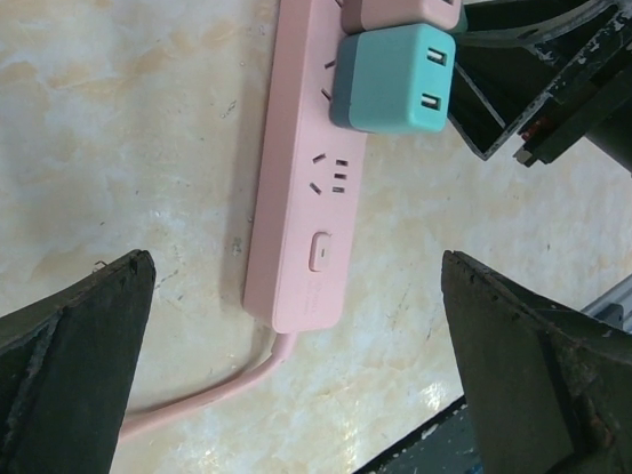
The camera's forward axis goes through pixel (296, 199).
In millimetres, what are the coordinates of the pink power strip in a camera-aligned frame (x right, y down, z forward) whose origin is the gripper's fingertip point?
(8, -40, 71)
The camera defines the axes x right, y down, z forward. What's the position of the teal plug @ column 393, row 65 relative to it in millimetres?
(39, -53, 196)
